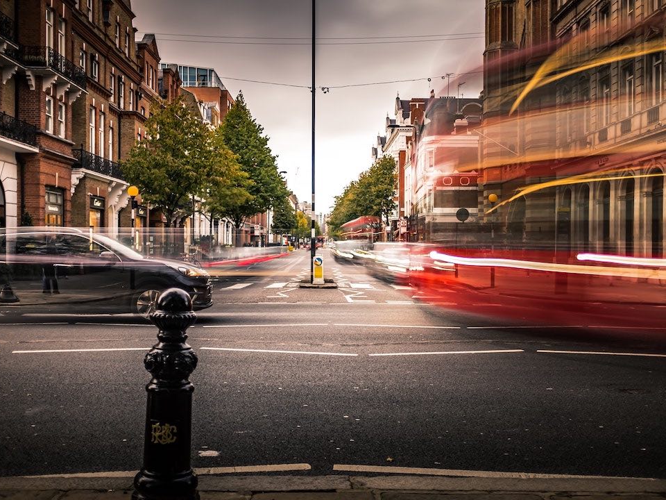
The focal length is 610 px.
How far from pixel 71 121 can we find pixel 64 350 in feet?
88.4

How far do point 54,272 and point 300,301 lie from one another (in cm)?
674

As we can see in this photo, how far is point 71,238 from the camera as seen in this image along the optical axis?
1161 centimetres

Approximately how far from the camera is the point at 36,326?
10578mm

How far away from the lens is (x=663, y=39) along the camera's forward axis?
885 inches

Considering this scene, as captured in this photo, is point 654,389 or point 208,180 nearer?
point 654,389

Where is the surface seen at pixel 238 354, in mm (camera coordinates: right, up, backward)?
(-1244, -1381, -8084)

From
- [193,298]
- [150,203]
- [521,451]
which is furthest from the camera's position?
[150,203]

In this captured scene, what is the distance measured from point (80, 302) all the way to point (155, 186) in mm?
21985

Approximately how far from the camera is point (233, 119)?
55972 millimetres

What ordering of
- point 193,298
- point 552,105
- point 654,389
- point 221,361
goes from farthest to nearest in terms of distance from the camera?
point 552,105 → point 193,298 → point 221,361 → point 654,389

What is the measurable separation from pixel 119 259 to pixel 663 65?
20.7m

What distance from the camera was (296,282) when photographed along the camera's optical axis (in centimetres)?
2407

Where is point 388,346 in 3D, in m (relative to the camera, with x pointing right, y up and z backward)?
(0.81, -1.41, -9.00)

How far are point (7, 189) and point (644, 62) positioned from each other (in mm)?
26155

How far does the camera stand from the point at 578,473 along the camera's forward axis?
160 inches

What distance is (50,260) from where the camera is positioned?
11.6m

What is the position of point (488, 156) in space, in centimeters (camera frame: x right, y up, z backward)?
(453, 273, -1802)

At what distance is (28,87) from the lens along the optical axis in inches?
1051

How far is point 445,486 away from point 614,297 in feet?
50.7

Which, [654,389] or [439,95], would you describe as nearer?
[654,389]

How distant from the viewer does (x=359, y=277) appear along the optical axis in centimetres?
2916

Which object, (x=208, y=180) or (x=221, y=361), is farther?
(x=208, y=180)
